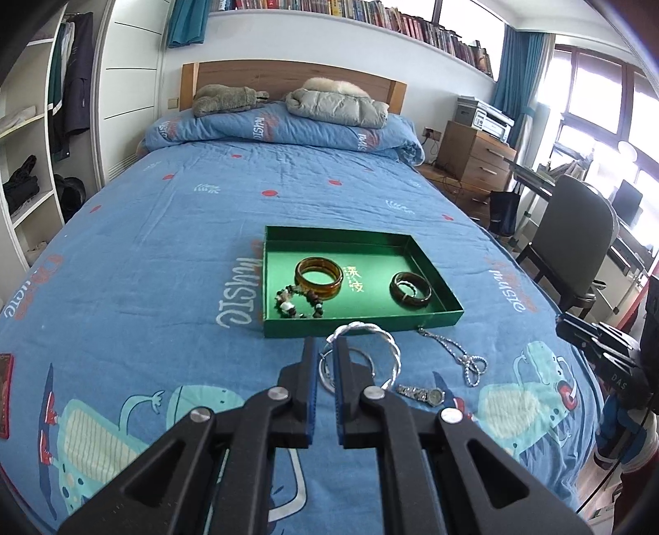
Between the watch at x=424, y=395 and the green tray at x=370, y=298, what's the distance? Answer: Approximately 171 mm.
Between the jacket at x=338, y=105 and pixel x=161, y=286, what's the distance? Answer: Approximately 1214 mm.
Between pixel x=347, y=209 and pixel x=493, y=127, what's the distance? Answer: Approximately 1717 mm.
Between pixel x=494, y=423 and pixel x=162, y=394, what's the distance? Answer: Approximately 423 mm.
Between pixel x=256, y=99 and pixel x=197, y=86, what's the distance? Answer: Approximately 622 mm.
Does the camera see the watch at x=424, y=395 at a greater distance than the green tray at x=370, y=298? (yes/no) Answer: no
